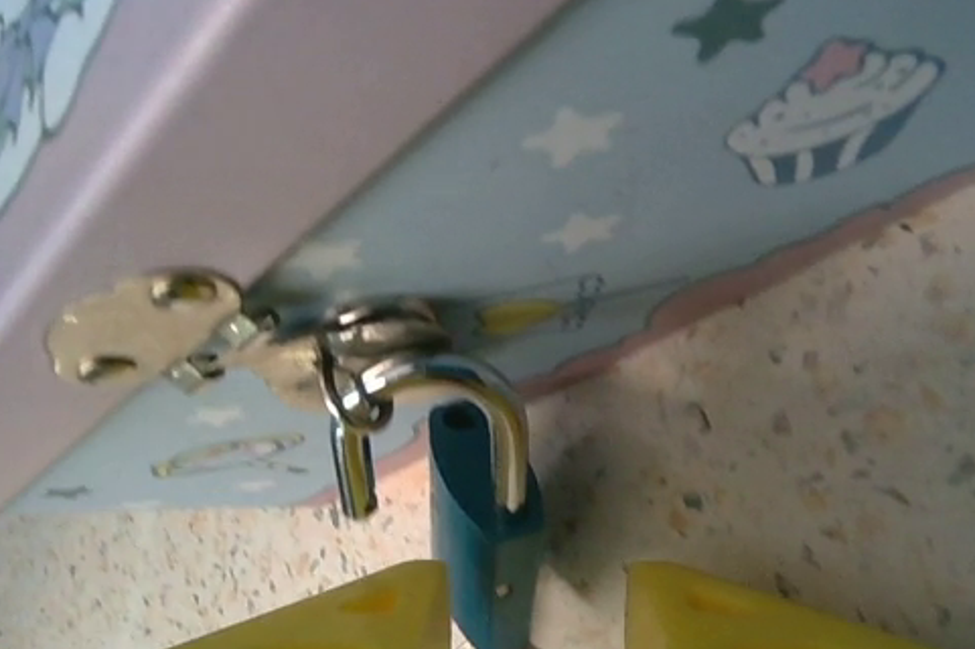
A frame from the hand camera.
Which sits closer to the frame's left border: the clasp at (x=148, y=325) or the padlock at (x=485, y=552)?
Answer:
the clasp
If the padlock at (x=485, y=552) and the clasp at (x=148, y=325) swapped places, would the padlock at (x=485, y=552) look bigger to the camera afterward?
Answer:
yes
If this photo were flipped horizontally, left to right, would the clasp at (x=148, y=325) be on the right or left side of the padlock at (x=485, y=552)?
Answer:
right
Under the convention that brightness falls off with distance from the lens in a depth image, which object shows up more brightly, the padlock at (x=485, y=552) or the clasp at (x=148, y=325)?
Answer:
the clasp
